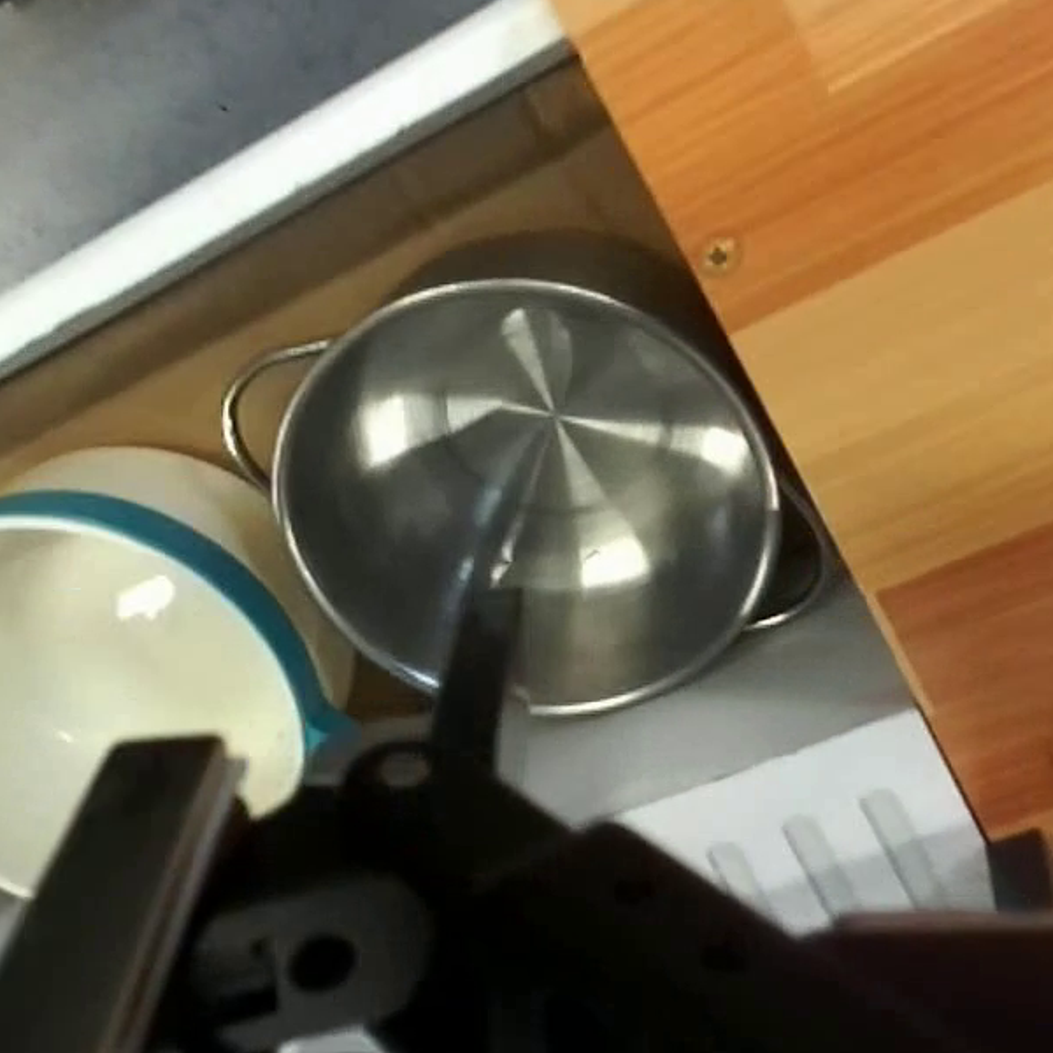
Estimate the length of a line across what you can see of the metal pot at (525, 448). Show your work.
Actual size ~ 12.0 cm
Edge pixels: (412, 277), (645, 697)
Size in pixels = sqrt((645 - 412)**2 + (697 - 277)**2) = 480 px
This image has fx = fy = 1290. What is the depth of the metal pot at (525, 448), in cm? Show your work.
Depth = focal length * actual size / size in pixels = 1290 * 12.0 / 480 = 32.2 cm
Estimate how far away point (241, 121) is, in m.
0.849
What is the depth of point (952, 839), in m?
0.278
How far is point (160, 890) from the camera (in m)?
0.094
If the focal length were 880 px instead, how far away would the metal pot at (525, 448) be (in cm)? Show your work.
Depth = focal length * actual size / size in pixels = 880 * 12.0 / 480 = 22.0 cm
